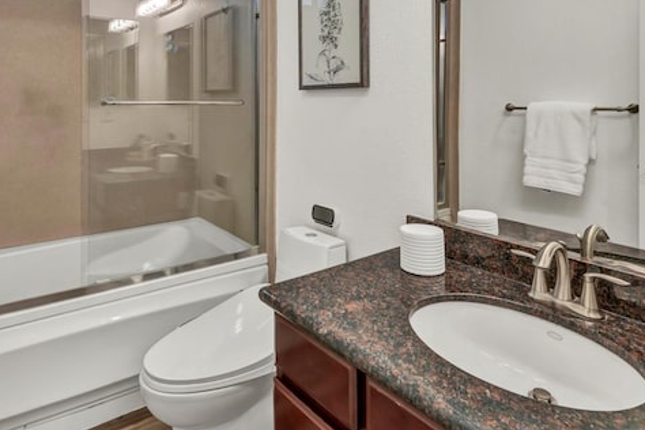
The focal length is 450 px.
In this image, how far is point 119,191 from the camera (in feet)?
6.77

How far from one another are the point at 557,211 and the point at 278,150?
128 cm

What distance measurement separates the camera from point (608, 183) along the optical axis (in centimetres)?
104

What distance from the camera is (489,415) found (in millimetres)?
662

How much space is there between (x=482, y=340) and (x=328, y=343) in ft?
1.29

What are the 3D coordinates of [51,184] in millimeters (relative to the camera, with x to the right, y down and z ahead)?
(-1492, -168, 2319)

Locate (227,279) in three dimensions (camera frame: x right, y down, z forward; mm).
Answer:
(-460, 310, 2129)

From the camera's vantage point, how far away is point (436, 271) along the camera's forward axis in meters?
1.23

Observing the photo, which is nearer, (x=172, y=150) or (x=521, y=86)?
(x=521, y=86)

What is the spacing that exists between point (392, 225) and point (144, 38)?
1.36 m

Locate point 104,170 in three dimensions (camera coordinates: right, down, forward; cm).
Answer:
(-102, -21, 200)

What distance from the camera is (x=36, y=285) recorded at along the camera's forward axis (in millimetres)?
2088

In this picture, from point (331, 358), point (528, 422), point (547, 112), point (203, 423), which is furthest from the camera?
point (203, 423)

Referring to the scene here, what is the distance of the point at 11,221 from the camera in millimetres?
2209

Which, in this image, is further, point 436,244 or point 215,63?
point 215,63

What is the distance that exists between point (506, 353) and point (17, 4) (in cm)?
262

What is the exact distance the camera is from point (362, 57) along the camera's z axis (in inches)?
61.8

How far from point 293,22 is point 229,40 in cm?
39

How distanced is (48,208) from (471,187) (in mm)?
2169

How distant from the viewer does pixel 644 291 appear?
0.99 m

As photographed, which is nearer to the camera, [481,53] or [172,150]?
[481,53]

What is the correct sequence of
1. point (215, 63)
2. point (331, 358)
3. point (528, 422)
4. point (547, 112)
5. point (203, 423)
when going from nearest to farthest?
point (528, 422), point (331, 358), point (547, 112), point (203, 423), point (215, 63)

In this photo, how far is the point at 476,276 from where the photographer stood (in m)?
1.23
